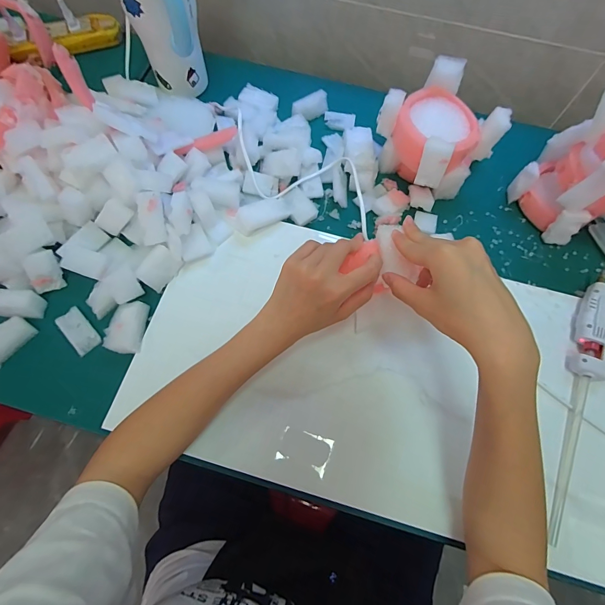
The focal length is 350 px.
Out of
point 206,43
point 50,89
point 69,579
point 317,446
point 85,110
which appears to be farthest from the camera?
point 206,43

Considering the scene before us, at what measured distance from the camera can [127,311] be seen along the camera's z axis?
0.40 m

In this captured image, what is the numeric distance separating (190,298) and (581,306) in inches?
18.75

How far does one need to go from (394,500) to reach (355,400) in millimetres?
105

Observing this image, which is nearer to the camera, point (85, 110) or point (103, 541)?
point (103, 541)

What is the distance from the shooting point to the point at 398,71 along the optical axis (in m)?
0.65

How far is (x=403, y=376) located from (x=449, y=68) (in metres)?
0.38

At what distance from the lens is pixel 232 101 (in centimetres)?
52.8

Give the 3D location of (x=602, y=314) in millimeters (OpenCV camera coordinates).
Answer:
(342, 13, 401)

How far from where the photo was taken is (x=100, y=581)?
240mm

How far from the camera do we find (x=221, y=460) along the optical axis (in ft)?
1.19

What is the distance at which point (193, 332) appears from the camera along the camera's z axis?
17.60 inches

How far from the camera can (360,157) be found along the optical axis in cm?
47.7

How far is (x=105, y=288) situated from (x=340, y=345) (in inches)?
11.10

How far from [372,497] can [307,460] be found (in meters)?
0.07

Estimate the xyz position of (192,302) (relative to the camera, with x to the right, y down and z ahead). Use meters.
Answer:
(-0.138, 0.000, 0.444)

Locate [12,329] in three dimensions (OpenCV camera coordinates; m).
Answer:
(-0.329, 0.031, 0.399)

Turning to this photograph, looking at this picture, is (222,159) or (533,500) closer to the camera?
(533,500)

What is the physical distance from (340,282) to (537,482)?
8.43 inches

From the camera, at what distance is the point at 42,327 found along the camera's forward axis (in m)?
0.41

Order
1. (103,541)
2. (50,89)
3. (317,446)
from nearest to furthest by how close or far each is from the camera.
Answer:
(103,541) → (317,446) → (50,89)

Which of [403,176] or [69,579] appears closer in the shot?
[69,579]

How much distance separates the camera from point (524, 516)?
26.4cm
